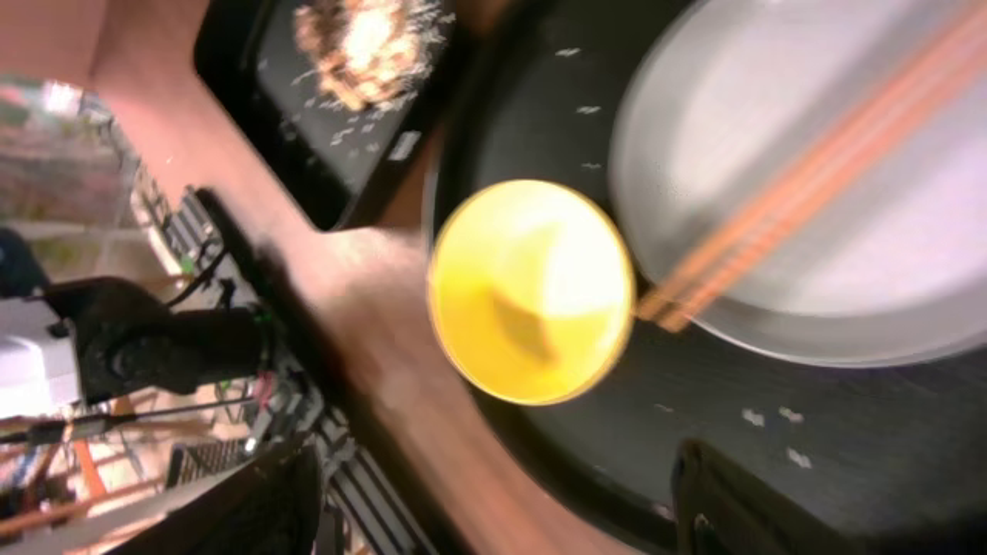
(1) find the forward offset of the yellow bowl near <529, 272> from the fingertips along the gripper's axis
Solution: 0.217 m
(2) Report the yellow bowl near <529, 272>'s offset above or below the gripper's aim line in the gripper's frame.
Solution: down: 0.058 m
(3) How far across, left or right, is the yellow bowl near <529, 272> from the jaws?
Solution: right: 0.024 m
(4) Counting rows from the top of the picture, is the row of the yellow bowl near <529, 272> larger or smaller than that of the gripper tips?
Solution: smaller
